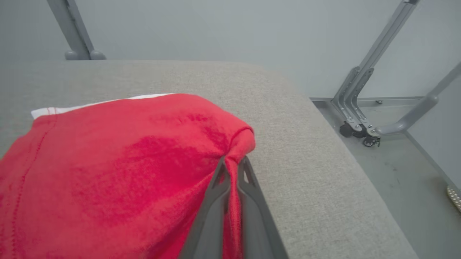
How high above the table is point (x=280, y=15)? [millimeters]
27 mm
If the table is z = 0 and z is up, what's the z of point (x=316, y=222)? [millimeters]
0 mm
